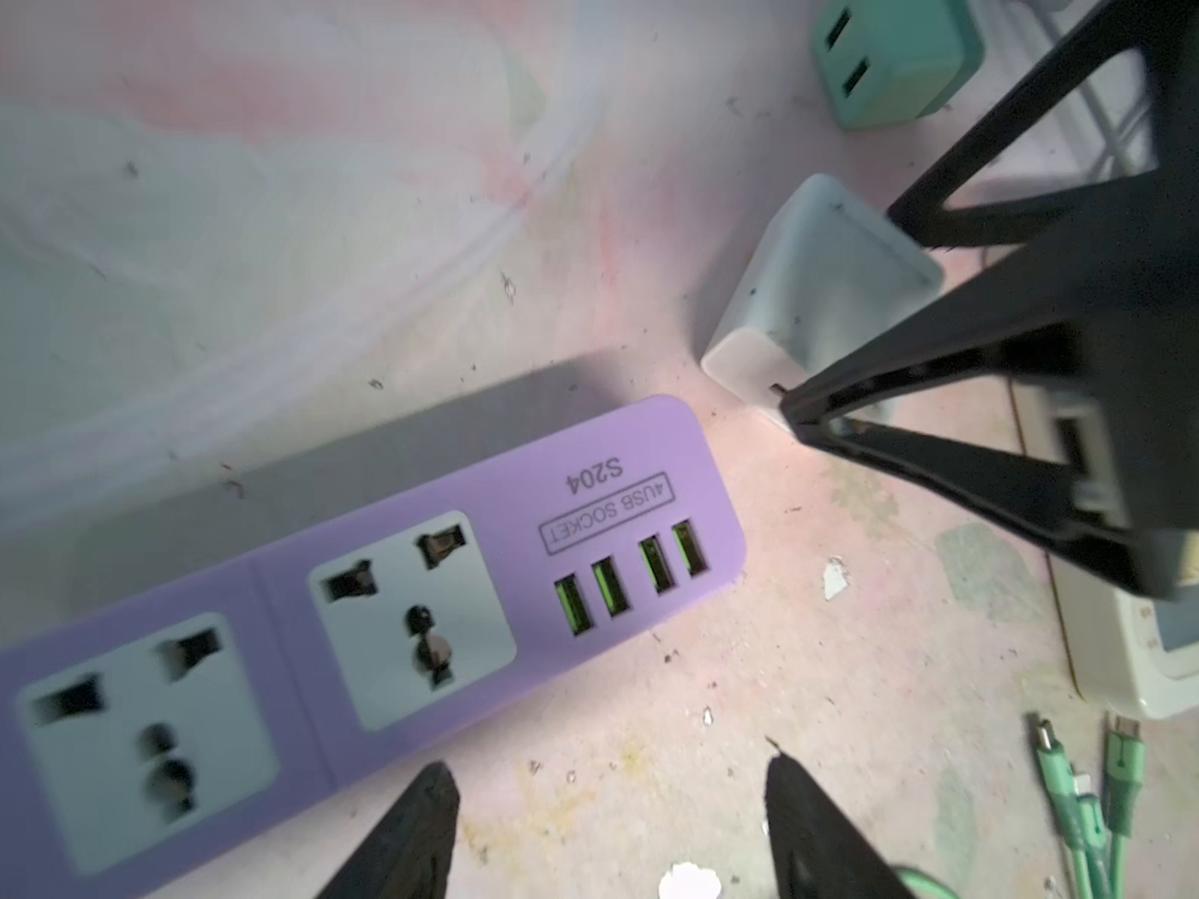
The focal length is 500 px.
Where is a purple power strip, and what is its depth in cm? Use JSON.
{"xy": [563, 503], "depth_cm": 11.6}
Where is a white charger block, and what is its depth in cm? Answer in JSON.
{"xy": [838, 276], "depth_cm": 13.6}
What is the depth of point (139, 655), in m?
0.093
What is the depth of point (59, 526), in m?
0.115
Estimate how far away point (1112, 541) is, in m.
0.098
